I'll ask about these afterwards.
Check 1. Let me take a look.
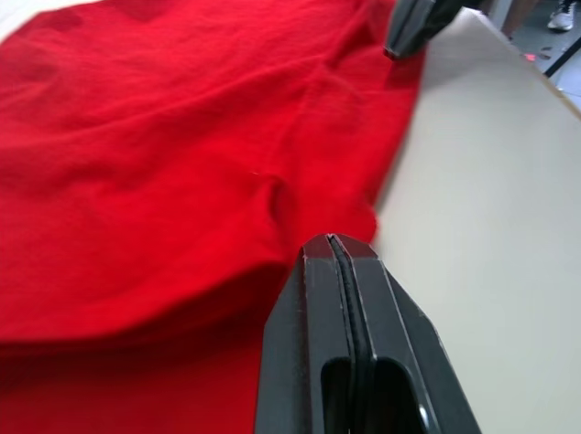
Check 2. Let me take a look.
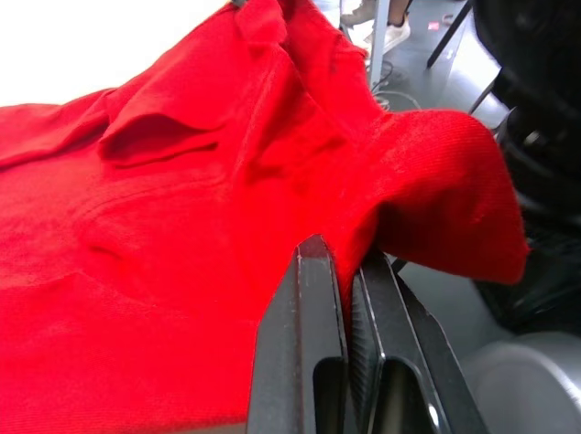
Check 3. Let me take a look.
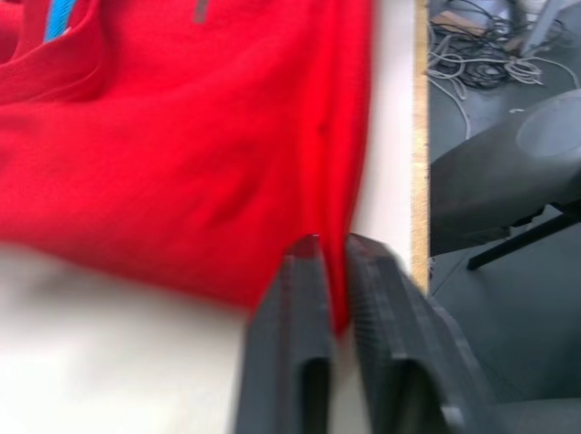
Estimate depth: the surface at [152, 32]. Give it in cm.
I'd say 15.1 cm.
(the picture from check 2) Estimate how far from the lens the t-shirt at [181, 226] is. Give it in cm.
Approximately 14.4 cm.
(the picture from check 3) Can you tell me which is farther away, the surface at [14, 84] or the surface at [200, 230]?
the surface at [14, 84]
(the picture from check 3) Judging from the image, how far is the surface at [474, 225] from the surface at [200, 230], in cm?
approx 31.9 cm
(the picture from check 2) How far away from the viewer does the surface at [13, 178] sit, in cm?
20.9 cm.
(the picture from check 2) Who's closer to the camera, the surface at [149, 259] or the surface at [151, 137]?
Closer: the surface at [149, 259]
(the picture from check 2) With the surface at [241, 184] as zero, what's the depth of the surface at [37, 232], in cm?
I'd say 2.2 cm.
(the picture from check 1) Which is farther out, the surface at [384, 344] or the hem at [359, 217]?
It would be the hem at [359, 217].
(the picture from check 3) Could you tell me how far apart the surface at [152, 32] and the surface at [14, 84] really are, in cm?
About 5.6 cm, straight-line.
